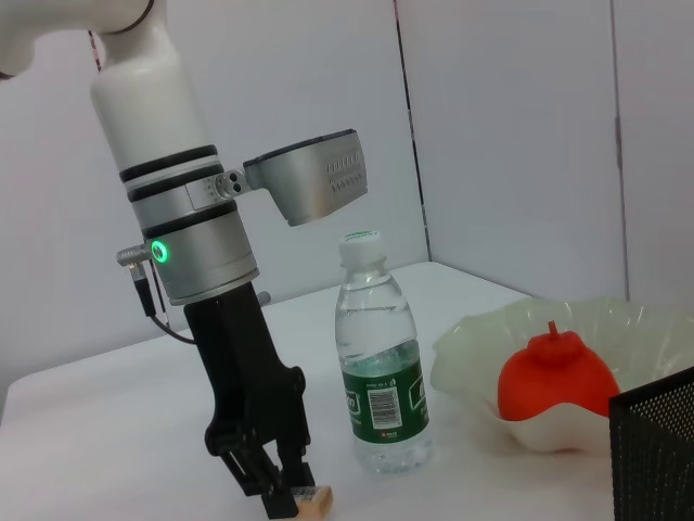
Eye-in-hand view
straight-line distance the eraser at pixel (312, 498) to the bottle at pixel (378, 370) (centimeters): 10
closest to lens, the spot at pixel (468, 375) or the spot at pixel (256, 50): spot at pixel (468, 375)
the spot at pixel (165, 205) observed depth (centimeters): 38
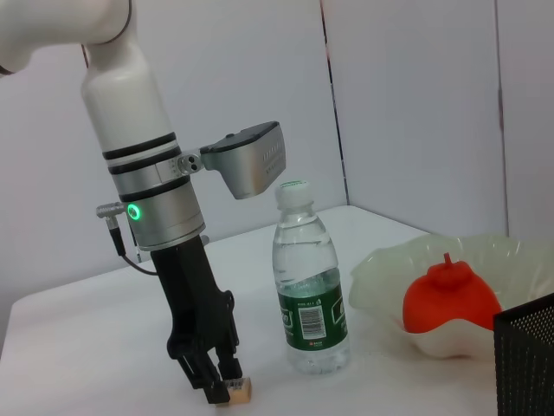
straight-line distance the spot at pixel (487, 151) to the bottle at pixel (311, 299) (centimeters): 32
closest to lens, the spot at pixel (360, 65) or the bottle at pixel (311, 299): bottle at pixel (311, 299)
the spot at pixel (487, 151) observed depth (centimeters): 64
